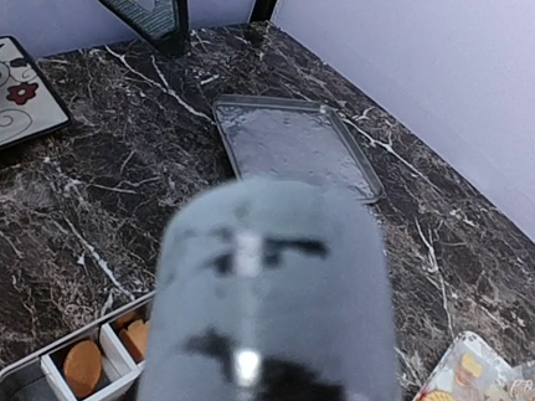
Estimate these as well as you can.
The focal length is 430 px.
When the gripper slides sideways to push the brown cookie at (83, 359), which side of the gripper trails, left or right, from the camera's view?
right
To bring the brown cookie within the gripper's grasp, should the gripper travel toward the camera image's left side?
yes
Where should a highlight box go to cover the flower-patterned tray at (20, 108), right or left?
left
